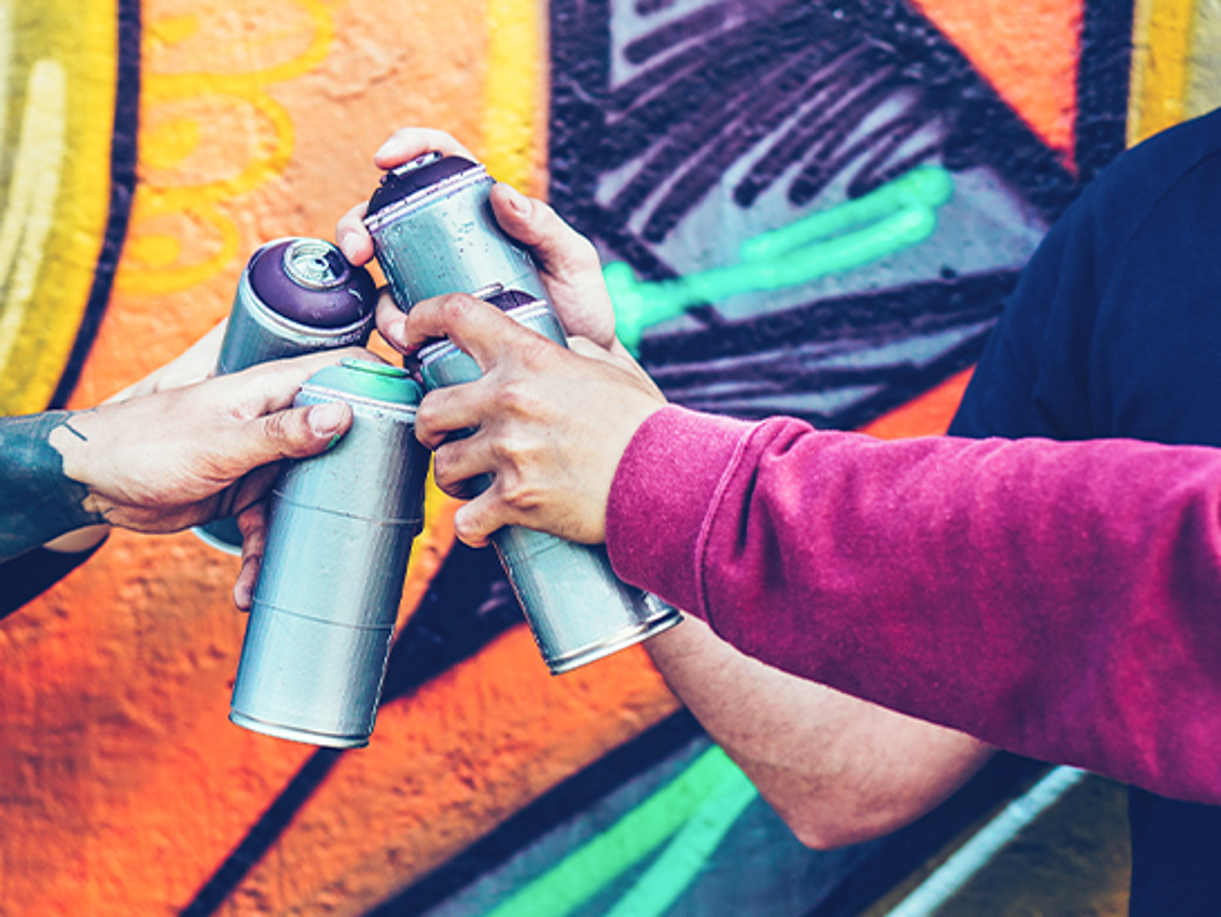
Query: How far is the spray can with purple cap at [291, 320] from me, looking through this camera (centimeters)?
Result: It's 48.1 cm away.
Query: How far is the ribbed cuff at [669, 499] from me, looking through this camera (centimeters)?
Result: It's 37.9 cm away.
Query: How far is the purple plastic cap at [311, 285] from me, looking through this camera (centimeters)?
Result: It's 48.4 cm away.
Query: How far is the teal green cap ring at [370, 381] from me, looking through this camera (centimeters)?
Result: It's 45.8 cm away.
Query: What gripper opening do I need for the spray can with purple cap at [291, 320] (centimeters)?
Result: I'd say 6.7 cm.
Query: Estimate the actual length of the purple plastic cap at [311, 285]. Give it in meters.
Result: 0.065 m.
